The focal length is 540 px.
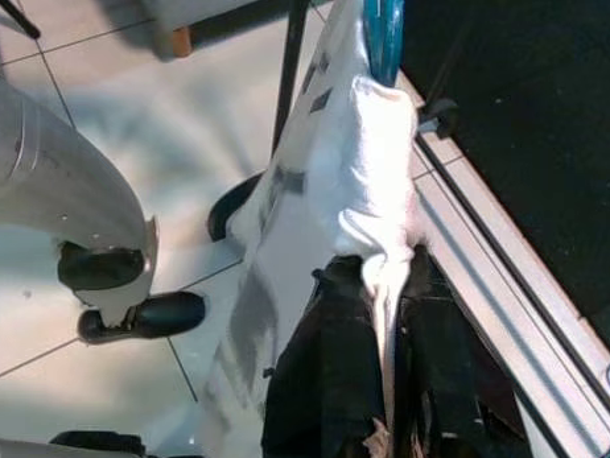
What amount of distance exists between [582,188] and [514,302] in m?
0.28

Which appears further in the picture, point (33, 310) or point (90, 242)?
point (33, 310)

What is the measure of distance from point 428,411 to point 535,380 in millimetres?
926

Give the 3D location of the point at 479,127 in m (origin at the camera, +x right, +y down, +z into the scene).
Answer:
(0.353, -0.205, 1.050)

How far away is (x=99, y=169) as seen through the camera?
0.44 meters

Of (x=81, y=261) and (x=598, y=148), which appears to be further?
(x=598, y=148)

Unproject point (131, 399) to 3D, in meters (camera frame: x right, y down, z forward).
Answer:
(-0.261, 0.256, 0.820)

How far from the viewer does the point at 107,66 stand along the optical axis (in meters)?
1.04

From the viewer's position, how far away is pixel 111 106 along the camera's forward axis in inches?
39.60

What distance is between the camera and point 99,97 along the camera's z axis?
101.2 centimetres

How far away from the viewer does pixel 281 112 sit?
67.1cm

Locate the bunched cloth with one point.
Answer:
(376, 172)

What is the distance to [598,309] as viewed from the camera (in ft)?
3.06

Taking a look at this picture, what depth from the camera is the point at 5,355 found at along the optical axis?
82.5 centimetres

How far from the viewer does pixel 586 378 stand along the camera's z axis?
761 mm

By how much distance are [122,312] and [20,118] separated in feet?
1.36

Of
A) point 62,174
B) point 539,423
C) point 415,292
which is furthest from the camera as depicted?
point 539,423
